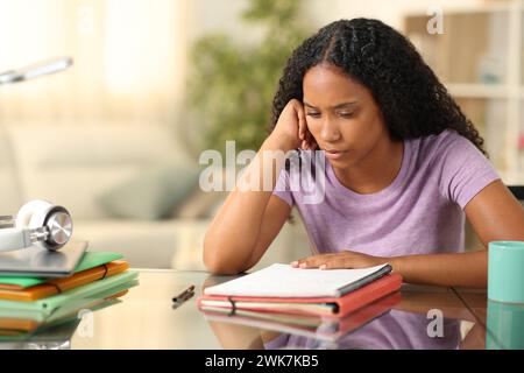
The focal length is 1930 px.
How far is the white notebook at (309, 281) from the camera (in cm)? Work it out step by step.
Edges: (205, 294), (391, 268)
Physical size across the line of sight ≈ 29.9 cm
Size in the image = √((391 - 205)² + (294 - 268)²) = 188 px
Depth = focal length · physical size / size in the image = 1930 · 29.9 / 188 = 307.0 cm
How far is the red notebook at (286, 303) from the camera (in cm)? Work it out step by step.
Edges: (204, 310), (401, 287)
Physical size across the line of sight ≈ 30.8 cm
Size in the image = √((401 - 204)² + (310 - 287)²) = 198 px
Depth = focal length · physical size / size in the image = 1930 · 30.8 / 198 = 300.2 cm
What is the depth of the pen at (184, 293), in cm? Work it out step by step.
Edges: (172, 301), (195, 286)
Physical size across the line of sight ≈ 4.4 cm
Size in the image = √((195 - 172)² + (301 - 286)²) = 27 px
Depth = focal length · physical size / size in the image = 1930 · 4.4 / 27 = 314.5 cm
